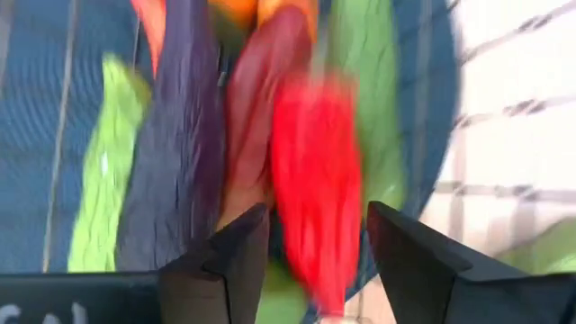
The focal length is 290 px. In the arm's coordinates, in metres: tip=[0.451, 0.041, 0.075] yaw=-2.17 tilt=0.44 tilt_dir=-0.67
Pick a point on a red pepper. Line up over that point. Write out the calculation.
Red pepper: at (314, 193)
Going straight down, the gripper lands at: (317, 215)
Offset right in the picture: about -0.001 m
Offset up in the picture: about 0.008 m
Picture right, in the arm's axes = (cos(yaw), sin(yaw)) = (cos(-2.17), sin(-2.17)) = (-0.564, -0.826)
Picture up, in the arm's axes = (-sin(yaw), cos(yaw)) = (0.826, -0.564)
Move = offset right * picture right + offset up * picture up = -0.001 * (-0.564, -0.826) + 0.008 * (0.826, -0.564) = (0.007, -0.004) m
New position = tip + move = (0.451, 0.041) + (0.007, -0.004) = (0.458, 0.037) m
Distance to move = sqrt(0.007^2 + (-0.004)^2) = 0.008 m
Lined up before the move (within 0.02 m)? 0.008 < 0.02, so yes
